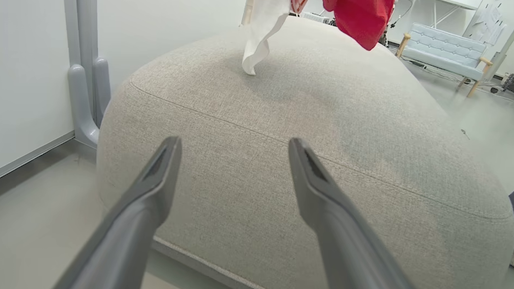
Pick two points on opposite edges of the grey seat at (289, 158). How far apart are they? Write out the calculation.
Actual span: about 50.9 cm
Endpoints: (123, 82), (509, 260)
Span in the image = sqrt((509 - 123)^2 + (260 - 82)^2) = 425 px
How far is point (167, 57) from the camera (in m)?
0.416
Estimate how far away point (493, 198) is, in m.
0.288
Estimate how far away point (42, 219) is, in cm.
50.7
